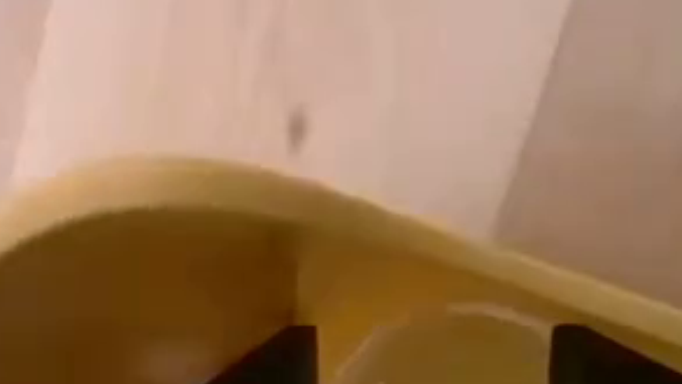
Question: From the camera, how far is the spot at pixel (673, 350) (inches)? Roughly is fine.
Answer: 4 inches

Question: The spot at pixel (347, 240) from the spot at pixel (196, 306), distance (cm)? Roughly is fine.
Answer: 3 centimetres

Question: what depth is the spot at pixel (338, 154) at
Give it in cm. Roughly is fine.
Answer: 13 centimetres

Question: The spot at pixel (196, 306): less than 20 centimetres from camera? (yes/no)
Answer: yes

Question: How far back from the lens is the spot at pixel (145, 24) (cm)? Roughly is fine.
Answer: 14 centimetres

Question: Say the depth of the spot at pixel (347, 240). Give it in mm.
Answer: 124 millimetres

